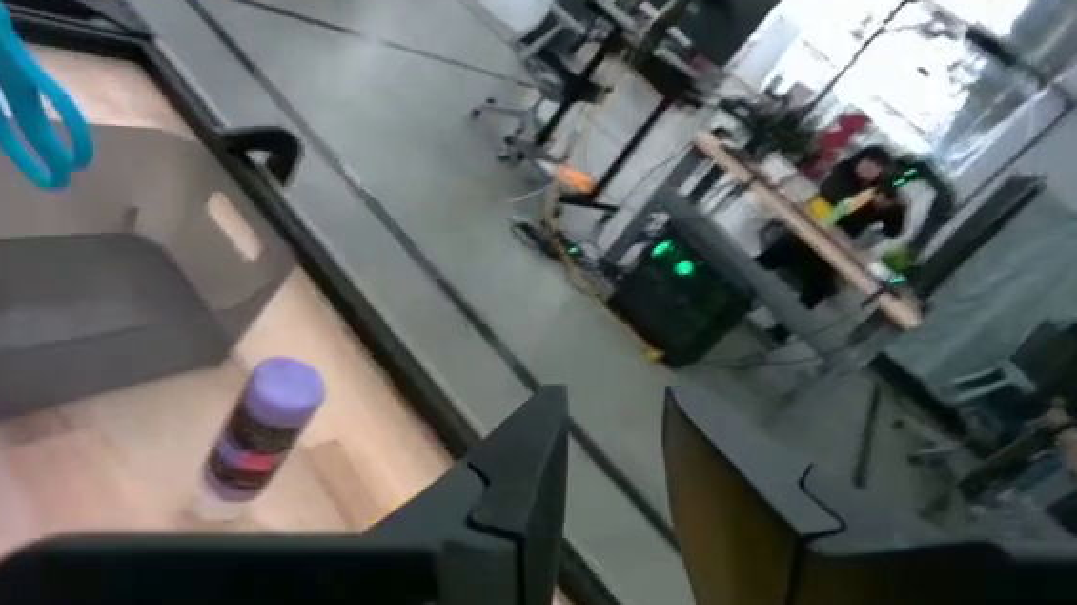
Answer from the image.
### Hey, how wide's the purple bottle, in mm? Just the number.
31

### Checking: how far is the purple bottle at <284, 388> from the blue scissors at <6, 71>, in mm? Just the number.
160

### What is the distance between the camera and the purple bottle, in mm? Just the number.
281

